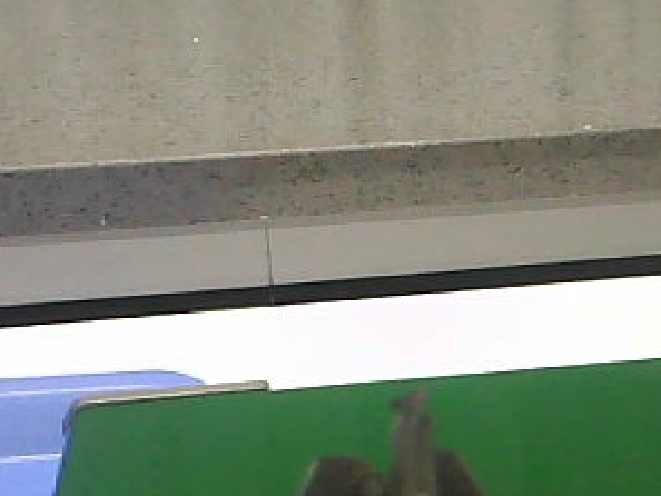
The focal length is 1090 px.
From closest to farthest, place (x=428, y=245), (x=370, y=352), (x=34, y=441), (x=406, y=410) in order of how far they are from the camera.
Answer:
(x=406, y=410), (x=34, y=441), (x=370, y=352), (x=428, y=245)

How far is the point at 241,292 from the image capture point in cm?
62.1

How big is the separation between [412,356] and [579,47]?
0.803 ft

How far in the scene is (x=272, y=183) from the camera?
58.1 centimetres

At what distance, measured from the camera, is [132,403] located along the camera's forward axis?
0.43m

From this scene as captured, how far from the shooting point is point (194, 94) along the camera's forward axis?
64.6cm

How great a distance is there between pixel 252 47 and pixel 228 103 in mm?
94

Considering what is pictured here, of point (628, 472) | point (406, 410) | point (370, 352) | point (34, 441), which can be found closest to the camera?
point (406, 410)

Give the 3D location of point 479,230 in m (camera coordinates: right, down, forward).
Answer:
(0.083, -0.010, 0.602)

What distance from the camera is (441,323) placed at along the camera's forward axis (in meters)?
0.59

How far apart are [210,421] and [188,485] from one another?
36mm

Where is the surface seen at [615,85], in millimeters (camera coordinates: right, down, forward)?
(163, -93, 621)

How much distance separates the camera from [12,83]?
67.3cm

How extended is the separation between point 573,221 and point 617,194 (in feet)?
0.09

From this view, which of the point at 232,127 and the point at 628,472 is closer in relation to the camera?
the point at 628,472

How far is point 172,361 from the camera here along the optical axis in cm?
57.4

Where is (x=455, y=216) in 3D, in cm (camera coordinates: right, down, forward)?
(6.9, -1.7, 59.7)

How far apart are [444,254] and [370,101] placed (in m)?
0.10

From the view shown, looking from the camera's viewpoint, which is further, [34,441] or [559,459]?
[34,441]

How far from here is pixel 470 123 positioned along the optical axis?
1.930 feet

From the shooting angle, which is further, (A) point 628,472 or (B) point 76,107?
(B) point 76,107

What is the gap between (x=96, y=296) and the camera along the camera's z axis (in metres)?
0.62

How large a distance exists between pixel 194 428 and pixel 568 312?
25.0 cm
